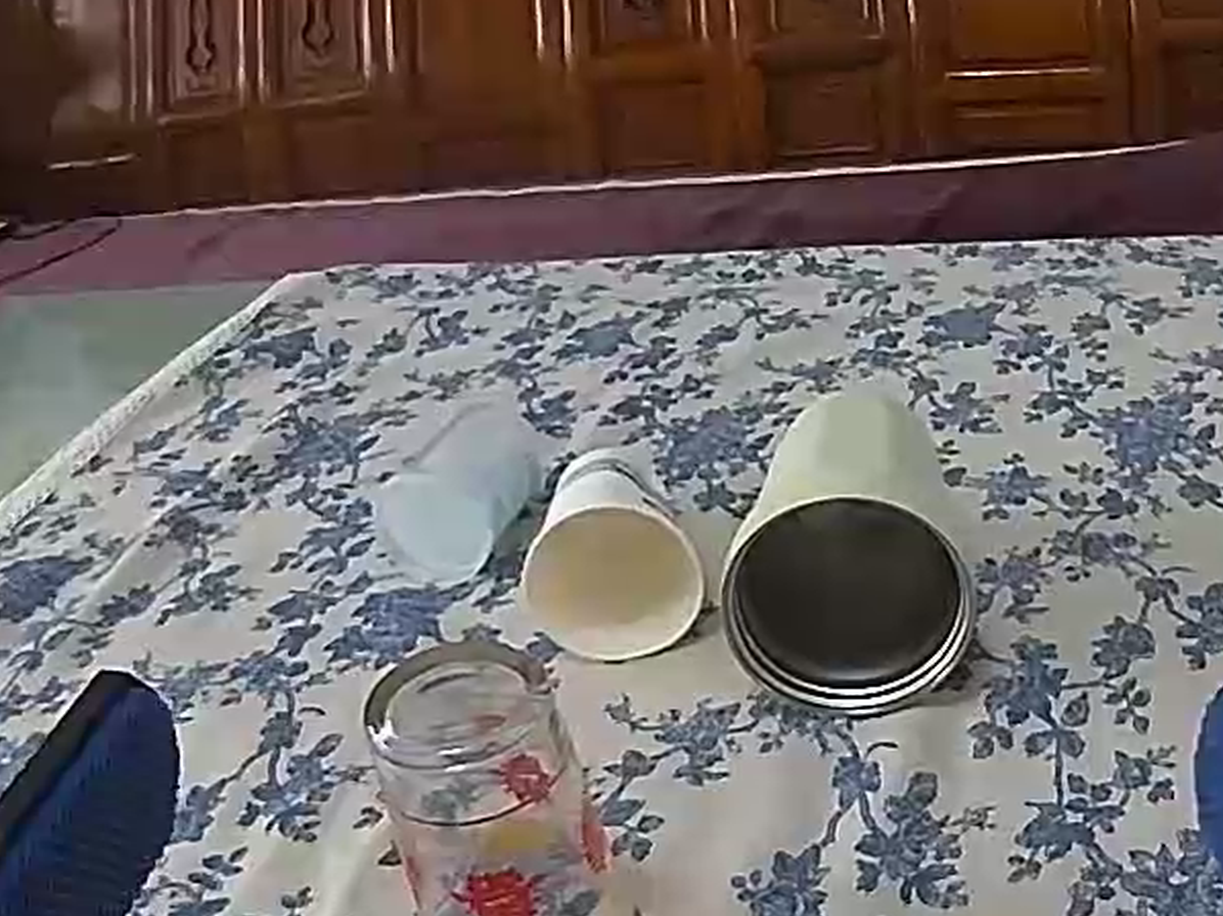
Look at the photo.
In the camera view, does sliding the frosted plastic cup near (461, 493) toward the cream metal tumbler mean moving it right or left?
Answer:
right
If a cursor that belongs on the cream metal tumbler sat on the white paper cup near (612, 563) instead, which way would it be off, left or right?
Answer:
left
